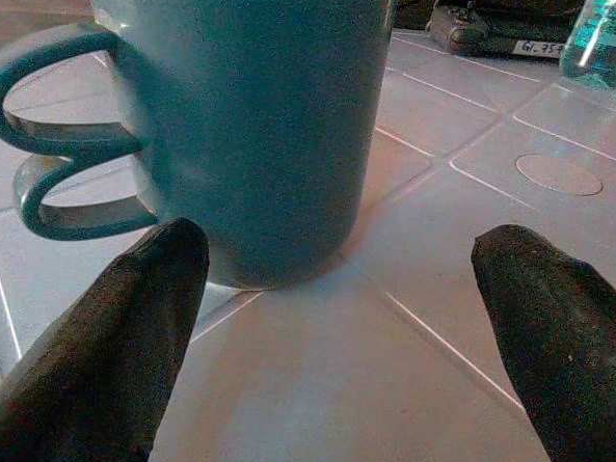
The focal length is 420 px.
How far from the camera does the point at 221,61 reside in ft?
0.309

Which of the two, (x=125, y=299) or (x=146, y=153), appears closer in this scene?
(x=125, y=299)

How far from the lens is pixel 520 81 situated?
1.227ft

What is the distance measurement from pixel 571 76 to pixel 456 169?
0.271 meters

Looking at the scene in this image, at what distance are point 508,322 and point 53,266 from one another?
0.467 feet

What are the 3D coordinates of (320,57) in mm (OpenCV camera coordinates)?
(3, -42, 101)

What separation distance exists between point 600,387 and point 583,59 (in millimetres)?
444

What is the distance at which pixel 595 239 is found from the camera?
7.04 inches

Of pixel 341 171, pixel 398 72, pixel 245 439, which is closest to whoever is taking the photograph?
pixel 245 439

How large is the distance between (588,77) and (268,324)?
0.428 meters

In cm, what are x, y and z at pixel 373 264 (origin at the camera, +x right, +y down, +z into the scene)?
(2.4, 1.2, 15.6)

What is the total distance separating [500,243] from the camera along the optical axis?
9.0 cm

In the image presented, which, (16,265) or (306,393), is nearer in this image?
(306,393)

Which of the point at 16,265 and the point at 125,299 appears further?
the point at 16,265

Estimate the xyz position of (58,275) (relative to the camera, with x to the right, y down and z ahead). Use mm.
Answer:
(-84, 15, 142)

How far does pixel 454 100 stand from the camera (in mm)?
321

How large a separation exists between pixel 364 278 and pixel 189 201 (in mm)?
67

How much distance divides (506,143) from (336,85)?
0.614 ft

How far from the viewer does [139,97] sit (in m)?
0.104

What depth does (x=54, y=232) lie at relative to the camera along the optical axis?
11.5 centimetres

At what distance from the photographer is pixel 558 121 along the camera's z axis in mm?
295

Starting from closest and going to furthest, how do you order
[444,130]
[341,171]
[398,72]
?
[341,171], [444,130], [398,72]

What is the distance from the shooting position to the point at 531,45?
1.391 ft
